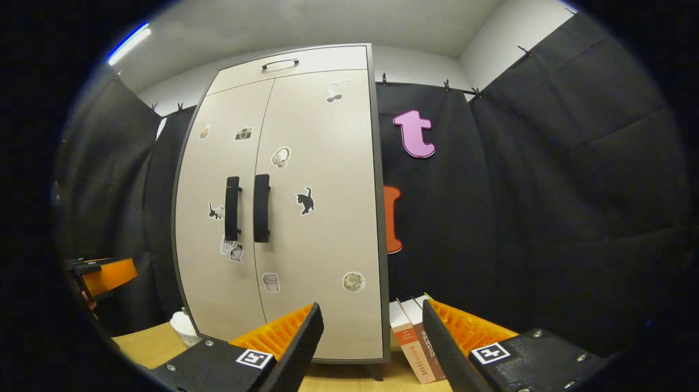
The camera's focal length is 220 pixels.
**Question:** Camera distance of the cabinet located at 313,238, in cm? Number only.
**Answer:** 39.9

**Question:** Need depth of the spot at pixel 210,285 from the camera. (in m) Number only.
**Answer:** 0.382

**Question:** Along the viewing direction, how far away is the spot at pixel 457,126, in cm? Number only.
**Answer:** 94.9

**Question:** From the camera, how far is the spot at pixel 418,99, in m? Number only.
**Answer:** 1.011

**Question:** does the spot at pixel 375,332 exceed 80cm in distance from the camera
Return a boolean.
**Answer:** False

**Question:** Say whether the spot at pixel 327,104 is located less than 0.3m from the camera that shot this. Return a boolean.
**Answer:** False

